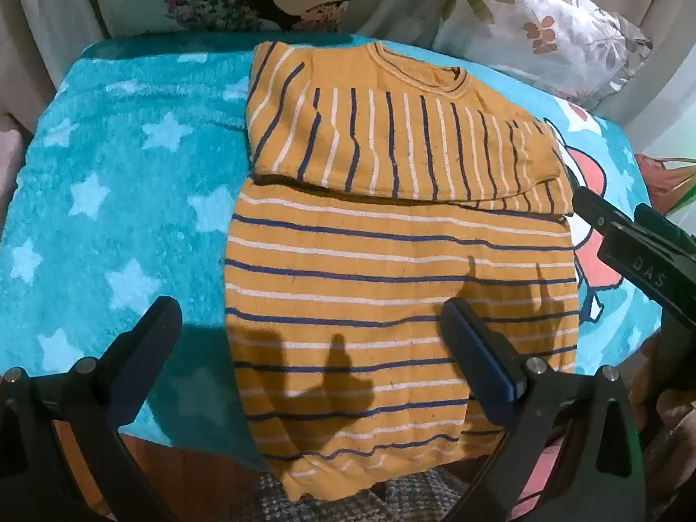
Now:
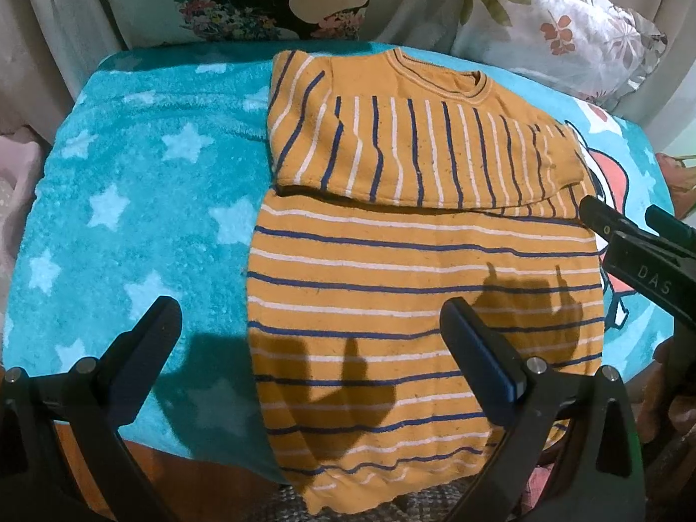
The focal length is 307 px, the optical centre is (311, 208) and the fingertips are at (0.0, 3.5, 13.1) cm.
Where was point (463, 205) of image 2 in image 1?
[438, 197]
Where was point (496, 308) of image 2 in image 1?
[470, 298]
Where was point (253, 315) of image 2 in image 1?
[231, 302]
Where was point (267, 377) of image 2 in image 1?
[245, 363]
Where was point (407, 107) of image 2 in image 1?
[385, 100]
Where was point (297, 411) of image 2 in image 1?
[276, 397]
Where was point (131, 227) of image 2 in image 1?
[111, 216]
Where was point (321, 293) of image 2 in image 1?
[297, 280]
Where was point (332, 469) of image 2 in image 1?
[311, 456]
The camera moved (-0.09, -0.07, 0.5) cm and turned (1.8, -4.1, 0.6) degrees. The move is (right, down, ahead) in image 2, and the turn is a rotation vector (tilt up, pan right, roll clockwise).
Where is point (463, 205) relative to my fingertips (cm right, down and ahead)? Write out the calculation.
Same point in image 1: (438, 197)
Lens distortion: small
With the camera's turn undone = (438, 197) rotated by (-1.8, 4.1, -0.6) degrees = (464, 205)
Shift in x = 464 − 463 = 1 px, too small to triangulate
Depth by eye ≈ 25.9 cm
Right of the camera ≈ 14.0 cm
Down from the camera ≈ -0.3 cm
From the fingertips = (right, down, depth) − fingertips = (14.0, -0.3, 25.9) − (0.0, 3.5, 13.1) = (14.0, -3.8, 12.8) cm
Would the fingertips close on that exact spot? no
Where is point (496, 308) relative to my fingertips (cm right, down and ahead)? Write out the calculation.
Same point in image 1: (470, 298)
Lens distortion: too large to triangulate
Depth by eye ≈ 22.8 cm
Right of the camera ≈ 16.6 cm
Down from the camera ≈ 8.9 cm
From the fingertips = (right, down, depth) − fingertips = (16.6, 8.9, 22.8) − (0.0, 3.5, 13.1) = (16.6, 5.4, 9.7) cm
Would the fingertips close on that exact spot? no
